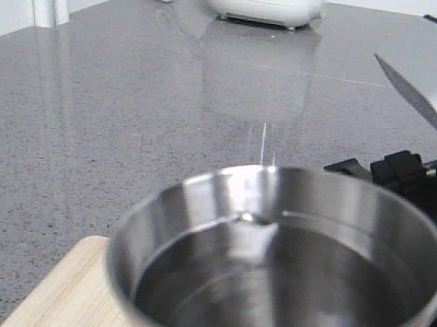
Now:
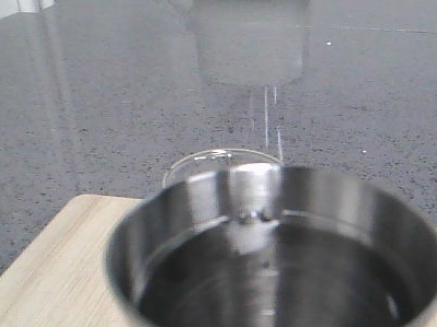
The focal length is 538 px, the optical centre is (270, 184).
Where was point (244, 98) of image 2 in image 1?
[251, 144]
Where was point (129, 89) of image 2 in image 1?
[139, 121]
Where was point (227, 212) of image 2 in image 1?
moved
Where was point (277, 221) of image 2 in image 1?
moved
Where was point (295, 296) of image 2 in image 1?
moved
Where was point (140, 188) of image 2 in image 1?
hidden
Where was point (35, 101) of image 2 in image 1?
[46, 123]
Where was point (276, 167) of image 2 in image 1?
moved
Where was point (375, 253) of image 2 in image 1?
moved
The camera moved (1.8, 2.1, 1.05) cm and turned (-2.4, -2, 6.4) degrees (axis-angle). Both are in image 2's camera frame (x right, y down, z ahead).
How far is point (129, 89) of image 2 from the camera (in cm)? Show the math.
Same point in image 1: (139, 121)
Lens distortion: small
Without the rotation = (139, 121) rotated by (2.4, 2, -6.4) degrees = (151, 113)
Disparity in y = 113 - 89 = 24 px
Pixels from centre = 113 - 184 = -71 px
Depth = (focal length · move down - pixels from centre · move ahead) / disparity = (538 · 2.1 - (-71) · 1.05) / 24 = (1129.8 - (-74.55)) / 24 = 1204.35 / 24 = 50.2 cm
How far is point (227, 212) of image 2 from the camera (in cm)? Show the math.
Same point in image 1: it moved, so can't triangulate
Depth by eye ≈ 11.0 cm
